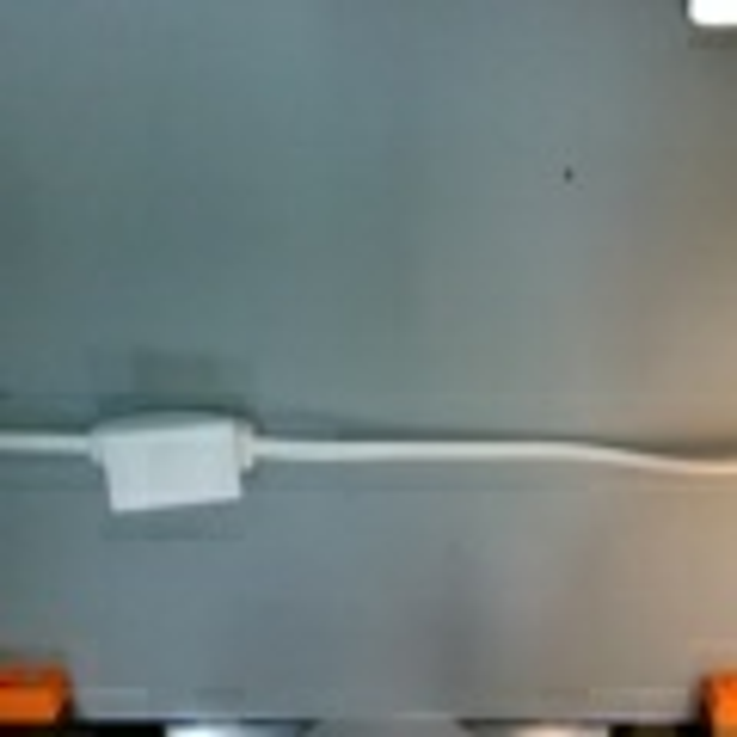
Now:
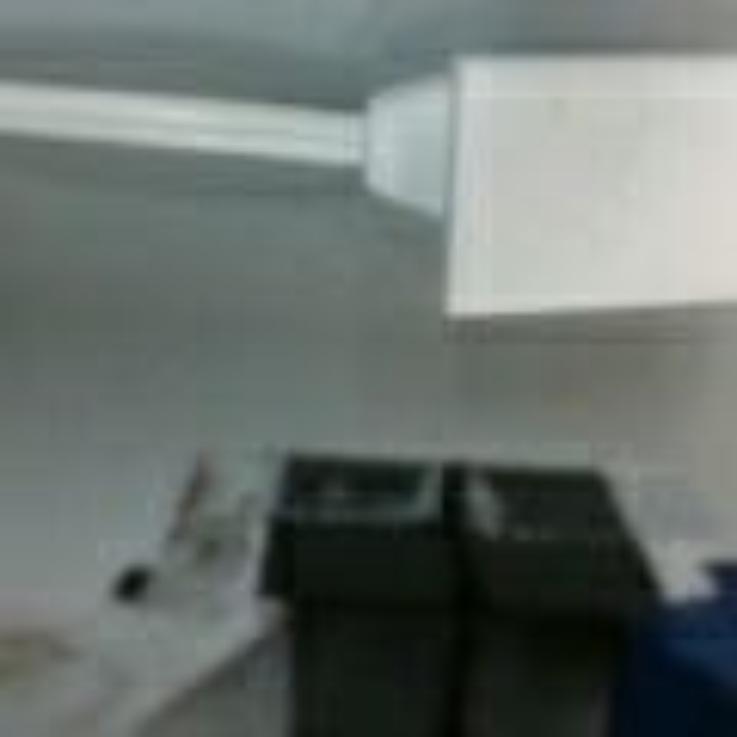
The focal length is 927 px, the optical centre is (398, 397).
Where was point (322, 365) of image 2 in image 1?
[91, 523]
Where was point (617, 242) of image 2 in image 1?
[171, 483]
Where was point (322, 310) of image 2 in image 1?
[89, 501]
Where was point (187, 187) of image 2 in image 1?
[29, 457]
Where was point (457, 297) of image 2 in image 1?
[118, 503]
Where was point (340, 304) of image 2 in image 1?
[96, 498]
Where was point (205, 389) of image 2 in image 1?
[42, 536]
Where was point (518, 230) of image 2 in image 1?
[136, 480]
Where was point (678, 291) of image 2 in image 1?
[196, 498]
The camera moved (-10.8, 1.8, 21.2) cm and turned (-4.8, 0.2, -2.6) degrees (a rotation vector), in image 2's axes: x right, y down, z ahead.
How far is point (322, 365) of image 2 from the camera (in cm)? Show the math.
In image 1: (91, 523)
Lens distortion: small
With the camera's turn undone = (91, 523) rotated by (4.8, -0.2, 2.6) degrees = (86, 431)
Shift in x = 86 − 322 = -236 px
Pixels from centre = 86 − 398 = -312 px
Depth = (focal length × move right − pixels from centre × move ahead) / shift = (927 × (-10.8) − (-312) × 21.2) / (-236) = (-10011.6 − (-6614.4)) / (-236) = -3397.2 / (-236) = 14.4 cm
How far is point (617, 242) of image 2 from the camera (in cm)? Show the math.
In image 1: (171, 483)
Lens distortion: small
With the camera's turn undone = (171, 483) rotated by (4.8, -0.2, 2.6) degrees = (167, 395)
Shift in x = 167 − 617 = -450 px
Pixels from centre = 167 − 398 = -231 px
Depth = (focal length × move right − pixels from centre × move ahead) / shift = (927 × (-10.8) − (-231) × 21.2) / (-450) = (-10011.6 − (-4897.2)) / (-450) = -5114.4 / (-450) = 11.4 cm
